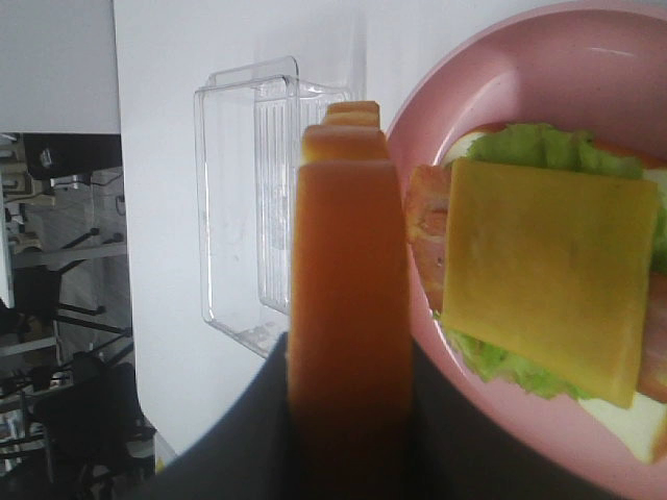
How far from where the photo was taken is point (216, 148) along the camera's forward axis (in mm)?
427

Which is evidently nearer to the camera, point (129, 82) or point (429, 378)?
point (429, 378)

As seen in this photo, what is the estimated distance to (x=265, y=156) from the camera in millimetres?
422

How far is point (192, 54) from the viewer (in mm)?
508

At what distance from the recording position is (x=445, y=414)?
0.081m

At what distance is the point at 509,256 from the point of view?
0.680 ft

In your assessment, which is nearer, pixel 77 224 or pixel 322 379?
pixel 322 379

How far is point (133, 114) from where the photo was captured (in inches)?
25.40

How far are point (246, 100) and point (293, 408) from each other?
376 millimetres

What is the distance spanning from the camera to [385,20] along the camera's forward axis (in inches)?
12.16

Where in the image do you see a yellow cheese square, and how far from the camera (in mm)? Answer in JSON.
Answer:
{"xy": [547, 271], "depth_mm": 196}

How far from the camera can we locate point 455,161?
9.13 inches

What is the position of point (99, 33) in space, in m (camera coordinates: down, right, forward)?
(-0.248, -0.295, 0.663)

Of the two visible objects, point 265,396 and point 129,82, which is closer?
point 265,396

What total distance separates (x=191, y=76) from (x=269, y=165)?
0.536ft

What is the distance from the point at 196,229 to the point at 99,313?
9.888 ft

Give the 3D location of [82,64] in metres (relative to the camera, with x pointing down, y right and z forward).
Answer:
(-0.208, -0.314, 0.659)

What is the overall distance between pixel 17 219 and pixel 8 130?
4.099 meters
